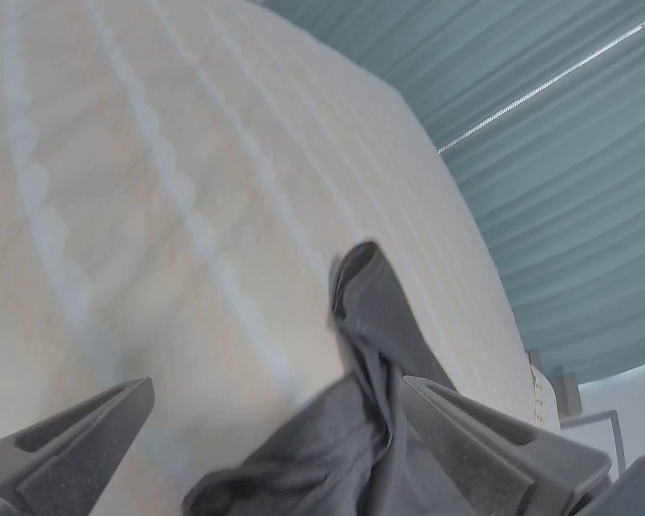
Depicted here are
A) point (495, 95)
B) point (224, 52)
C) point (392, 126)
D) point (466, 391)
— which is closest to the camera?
point (224, 52)

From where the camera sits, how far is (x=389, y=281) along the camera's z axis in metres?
0.21

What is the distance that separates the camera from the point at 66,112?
97mm

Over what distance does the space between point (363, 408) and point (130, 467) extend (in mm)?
147

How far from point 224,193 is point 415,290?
0.25 metres

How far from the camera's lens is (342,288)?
19.1 centimetres

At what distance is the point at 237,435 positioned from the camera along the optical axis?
11.6 cm

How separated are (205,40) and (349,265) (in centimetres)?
27.4

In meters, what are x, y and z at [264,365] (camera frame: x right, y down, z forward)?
(-0.032, 0.061, 0.144)

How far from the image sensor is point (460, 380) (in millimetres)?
349

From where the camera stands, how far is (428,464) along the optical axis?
0.22 meters

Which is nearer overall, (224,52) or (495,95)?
(224,52)

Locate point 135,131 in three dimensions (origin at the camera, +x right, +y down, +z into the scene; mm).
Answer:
(-111, -78, 129)

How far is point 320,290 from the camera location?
0.657 ft

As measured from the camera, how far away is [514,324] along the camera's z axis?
1.06 m

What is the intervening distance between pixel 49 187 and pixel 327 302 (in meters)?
0.19

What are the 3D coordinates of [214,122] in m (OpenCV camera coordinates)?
(-0.081, -0.105, 0.181)

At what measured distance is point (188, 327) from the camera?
11.9 cm

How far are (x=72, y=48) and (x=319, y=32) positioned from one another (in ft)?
6.26

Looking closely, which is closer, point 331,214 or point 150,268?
point 150,268

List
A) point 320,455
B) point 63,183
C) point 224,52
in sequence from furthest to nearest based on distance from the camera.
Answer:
1. point 224,52
2. point 320,455
3. point 63,183

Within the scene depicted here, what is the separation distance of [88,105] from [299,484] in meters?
0.24

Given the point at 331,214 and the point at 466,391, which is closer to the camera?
the point at 331,214
